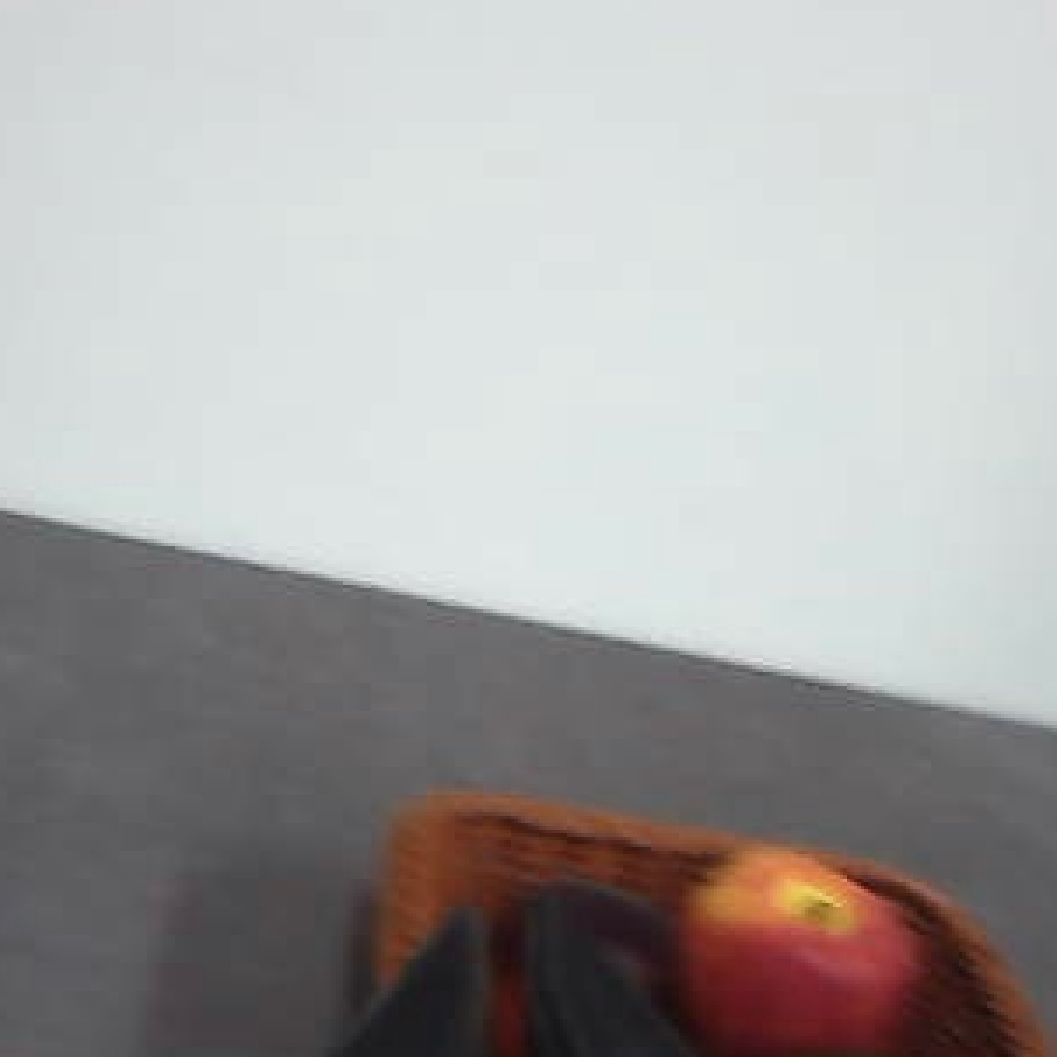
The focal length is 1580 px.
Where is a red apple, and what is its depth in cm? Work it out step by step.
Pixel: (799, 964)
Edge pixels: (679, 971), (914, 937)
Size in the image = √((914 − 679)² + (971 − 937)²) = 237 px
Physical size ≈ 7.0 cm
Distance from the camera = focal length × physical size ÷ size in the image = 1580 × 7.0 ÷ 237 = 46.7 cm
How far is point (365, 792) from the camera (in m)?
0.613
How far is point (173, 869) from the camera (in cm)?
53.5
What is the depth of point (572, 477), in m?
0.777
